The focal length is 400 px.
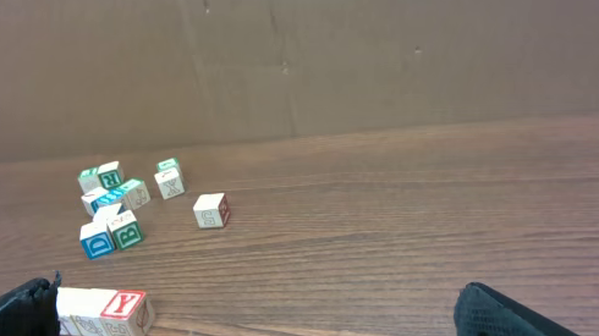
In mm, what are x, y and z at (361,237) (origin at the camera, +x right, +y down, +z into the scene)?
(61, 69, 404)

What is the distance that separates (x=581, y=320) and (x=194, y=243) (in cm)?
34.6

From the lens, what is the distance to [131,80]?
673mm

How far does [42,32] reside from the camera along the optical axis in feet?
2.20

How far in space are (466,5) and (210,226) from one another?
1.392 ft

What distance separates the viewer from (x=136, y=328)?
0.33 m

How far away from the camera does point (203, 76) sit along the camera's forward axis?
0.64 metres

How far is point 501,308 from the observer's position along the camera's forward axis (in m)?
0.09

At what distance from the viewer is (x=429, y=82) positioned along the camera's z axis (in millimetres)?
572

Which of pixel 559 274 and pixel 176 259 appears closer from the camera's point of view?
pixel 559 274

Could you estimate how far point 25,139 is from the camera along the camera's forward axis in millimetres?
816

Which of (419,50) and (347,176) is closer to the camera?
(347,176)

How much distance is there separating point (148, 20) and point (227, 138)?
0.23 m

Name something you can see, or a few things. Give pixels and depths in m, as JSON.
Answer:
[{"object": "cardboard wall", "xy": [369, 37], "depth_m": 0.557}]

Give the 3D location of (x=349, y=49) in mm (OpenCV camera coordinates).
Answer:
(70, -170, 570)

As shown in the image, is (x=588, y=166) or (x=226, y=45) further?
(x=226, y=45)

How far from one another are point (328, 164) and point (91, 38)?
46.6 cm

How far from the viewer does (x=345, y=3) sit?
54.0 centimetres
